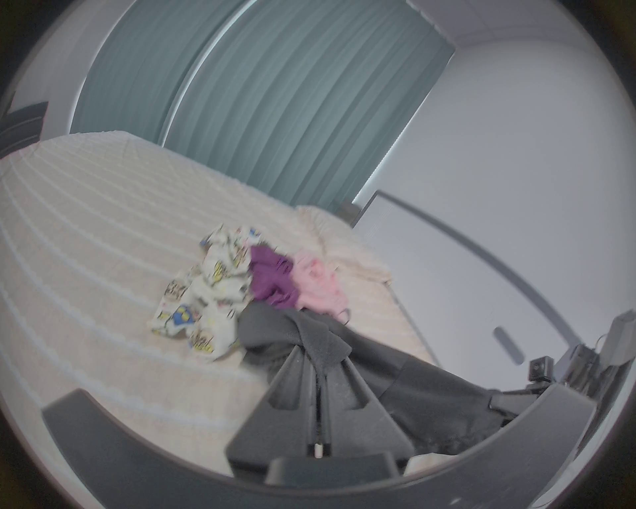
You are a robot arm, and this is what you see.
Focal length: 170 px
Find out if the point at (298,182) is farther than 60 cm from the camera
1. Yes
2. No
1

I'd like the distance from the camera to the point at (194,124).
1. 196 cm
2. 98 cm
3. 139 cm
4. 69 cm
2

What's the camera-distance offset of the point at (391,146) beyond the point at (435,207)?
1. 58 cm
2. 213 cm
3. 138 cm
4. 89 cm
1

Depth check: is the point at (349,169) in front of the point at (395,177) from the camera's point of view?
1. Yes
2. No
2

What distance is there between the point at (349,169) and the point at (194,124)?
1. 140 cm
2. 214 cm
1

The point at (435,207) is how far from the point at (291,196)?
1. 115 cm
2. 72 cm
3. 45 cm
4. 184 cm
1

